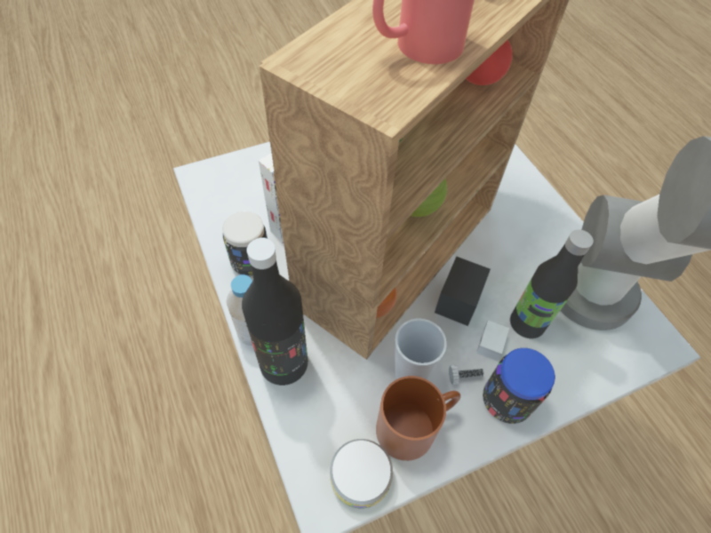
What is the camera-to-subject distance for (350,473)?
0.697 meters

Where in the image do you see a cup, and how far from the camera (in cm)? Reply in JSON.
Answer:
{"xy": [419, 348], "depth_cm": 79.8}

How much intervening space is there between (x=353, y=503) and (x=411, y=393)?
0.545 ft

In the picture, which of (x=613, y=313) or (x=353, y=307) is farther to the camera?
(x=613, y=313)

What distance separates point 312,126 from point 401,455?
462 millimetres

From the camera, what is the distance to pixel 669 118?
7.482 ft

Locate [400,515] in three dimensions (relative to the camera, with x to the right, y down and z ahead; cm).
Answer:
(11.6, 64.6, 136.0)

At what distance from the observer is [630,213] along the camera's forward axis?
70.9 cm

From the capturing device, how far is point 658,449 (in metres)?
1.475

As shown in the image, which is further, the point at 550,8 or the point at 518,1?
the point at 550,8

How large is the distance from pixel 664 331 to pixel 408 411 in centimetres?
45.7

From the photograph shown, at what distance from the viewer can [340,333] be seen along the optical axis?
822 millimetres

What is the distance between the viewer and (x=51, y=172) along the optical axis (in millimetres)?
1994

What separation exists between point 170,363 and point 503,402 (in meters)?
1.143

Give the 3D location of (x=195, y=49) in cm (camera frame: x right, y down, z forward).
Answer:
(-75.1, -101.7, 245.7)

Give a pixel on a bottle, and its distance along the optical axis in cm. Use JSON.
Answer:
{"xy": [275, 318], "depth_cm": 63.8}

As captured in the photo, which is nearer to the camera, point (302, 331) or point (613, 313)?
point (302, 331)

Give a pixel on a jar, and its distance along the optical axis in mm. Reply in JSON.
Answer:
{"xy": [518, 385], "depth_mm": 694}

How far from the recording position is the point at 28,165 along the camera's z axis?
2011 millimetres

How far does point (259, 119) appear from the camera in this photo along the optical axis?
2.198 meters
